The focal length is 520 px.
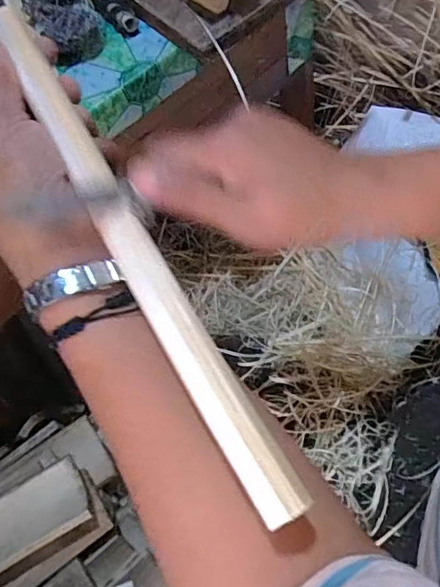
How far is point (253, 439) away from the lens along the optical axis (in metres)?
0.218

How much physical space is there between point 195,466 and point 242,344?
1.139ft

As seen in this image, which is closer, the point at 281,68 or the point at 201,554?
the point at 201,554

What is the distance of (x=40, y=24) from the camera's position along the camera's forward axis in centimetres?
44.0

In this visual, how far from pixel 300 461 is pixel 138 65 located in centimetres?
34.2

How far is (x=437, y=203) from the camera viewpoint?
267mm

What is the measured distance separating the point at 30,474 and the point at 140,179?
38.5 cm

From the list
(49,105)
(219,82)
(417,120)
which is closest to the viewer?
(49,105)

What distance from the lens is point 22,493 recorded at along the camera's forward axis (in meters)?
0.515

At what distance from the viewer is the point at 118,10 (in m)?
0.446

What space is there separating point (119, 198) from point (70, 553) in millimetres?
390

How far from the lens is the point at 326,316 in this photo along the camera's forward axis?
58.5cm

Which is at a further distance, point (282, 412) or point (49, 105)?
point (282, 412)

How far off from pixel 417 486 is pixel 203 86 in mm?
386

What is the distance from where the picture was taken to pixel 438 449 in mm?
352

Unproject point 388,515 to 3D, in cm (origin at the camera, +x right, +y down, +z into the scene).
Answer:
(11.6, 15.1, 35.3)

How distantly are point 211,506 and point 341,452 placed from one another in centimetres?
20.4

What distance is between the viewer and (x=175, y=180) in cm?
25.3

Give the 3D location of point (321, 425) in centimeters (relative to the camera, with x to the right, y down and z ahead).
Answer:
(8.7, 11.0, 43.8)

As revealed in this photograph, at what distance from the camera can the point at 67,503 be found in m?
0.501

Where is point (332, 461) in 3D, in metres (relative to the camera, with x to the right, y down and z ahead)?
(0.091, 0.132, 0.413)

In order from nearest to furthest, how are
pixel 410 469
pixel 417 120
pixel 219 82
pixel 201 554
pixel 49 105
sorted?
pixel 201 554 < pixel 49 105 < pixel 410 469 < pixel 219 82 < pixel 417 120

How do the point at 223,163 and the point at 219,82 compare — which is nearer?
the point at 223,163
